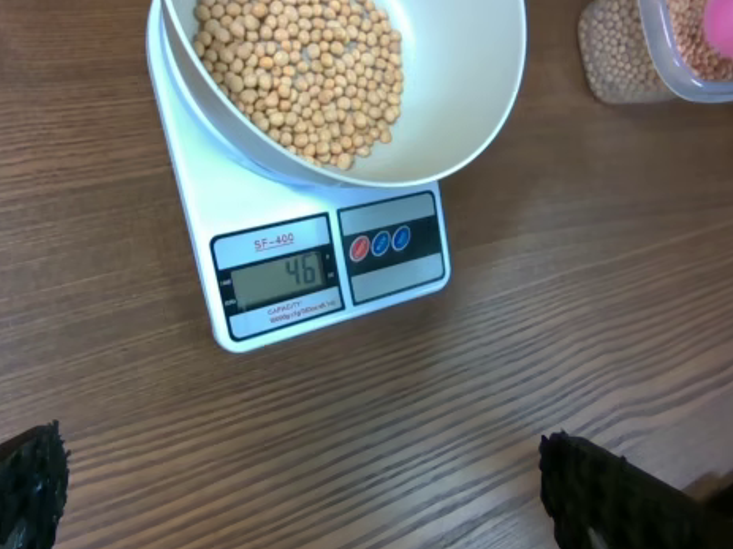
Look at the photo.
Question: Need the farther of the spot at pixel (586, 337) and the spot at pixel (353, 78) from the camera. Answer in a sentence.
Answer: Ranking the spot at pixel (586, 337) and the spot at pixel (353, 78) by depth, the farther comes out as the spot at pixel (586, 337).

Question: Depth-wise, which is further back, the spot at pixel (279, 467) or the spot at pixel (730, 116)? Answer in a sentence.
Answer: Out of the spot at pixel (279, 467) and the spot at pixel (730, 116), the one further from the camera is the spot at pixel (730, 116).

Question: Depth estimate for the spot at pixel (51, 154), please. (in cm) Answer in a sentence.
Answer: The camera is separated from the spot at pixel (51, 154) by 23.3 cm.

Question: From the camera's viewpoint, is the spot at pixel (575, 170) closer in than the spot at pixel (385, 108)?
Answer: No.

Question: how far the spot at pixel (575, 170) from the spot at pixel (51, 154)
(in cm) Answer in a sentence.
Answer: The straight-line distance between the spot at pixel (575, 170) and the spot at pixel (51, 154) is 35.3 cm.

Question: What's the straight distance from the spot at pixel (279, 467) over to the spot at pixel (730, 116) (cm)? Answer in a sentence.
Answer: The segment joining the spot at pixel (279, 467) and the spot at pixel (730, 116) has a length of 51.4 cm.

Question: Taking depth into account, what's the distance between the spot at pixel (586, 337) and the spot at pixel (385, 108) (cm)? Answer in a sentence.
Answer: The estimated distance from the spot at pixel (385, 108) to the spot at pixel (586, 337) is 23.9 cm.

